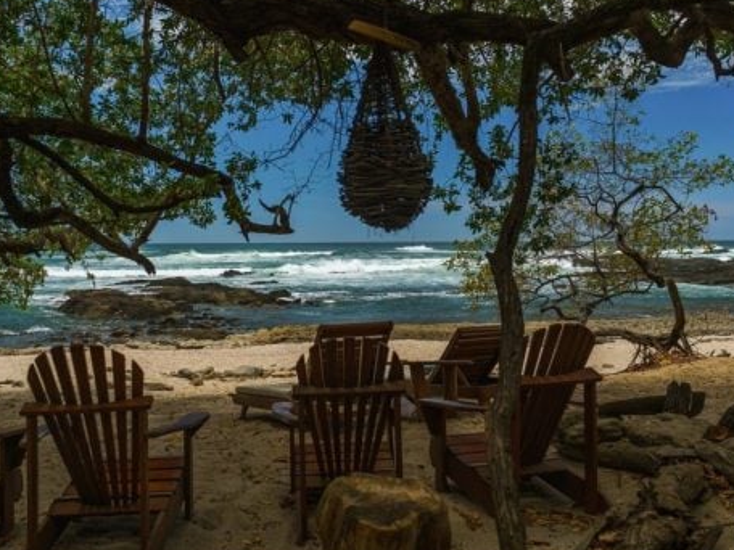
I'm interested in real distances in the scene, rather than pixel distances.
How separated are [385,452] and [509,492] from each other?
245cm

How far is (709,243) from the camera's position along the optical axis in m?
11.3

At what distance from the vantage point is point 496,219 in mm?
6062

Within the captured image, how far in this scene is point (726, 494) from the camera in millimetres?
4186

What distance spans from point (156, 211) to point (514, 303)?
14.0 feet

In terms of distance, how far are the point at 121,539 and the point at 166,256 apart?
1951 inches

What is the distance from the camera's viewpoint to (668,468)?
431 centimetres

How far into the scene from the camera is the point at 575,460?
5.01 meters

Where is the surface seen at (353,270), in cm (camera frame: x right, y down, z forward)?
(-83, -25, 4175)

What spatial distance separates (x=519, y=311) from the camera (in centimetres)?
236

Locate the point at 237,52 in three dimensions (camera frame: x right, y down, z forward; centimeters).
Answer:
(-71, -122, 381)

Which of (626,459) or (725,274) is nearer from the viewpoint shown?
(626,459)

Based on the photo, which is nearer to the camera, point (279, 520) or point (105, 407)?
point (105, 407)

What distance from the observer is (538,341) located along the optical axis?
13.6 ft

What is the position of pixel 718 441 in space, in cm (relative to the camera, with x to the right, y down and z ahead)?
(231, 110, 475)

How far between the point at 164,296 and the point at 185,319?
16.8 feet

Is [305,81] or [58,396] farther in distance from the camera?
[305,81]

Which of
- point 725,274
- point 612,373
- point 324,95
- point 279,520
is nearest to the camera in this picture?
point 279,520

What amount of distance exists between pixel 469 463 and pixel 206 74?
14.4ft

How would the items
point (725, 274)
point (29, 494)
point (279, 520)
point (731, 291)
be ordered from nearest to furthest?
point (29, 494), point (279, 520), point (731, 291), point (725, 274)

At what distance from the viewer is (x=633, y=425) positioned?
16.2 feet

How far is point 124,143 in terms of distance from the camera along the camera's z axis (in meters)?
4.99

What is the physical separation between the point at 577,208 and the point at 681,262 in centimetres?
3373
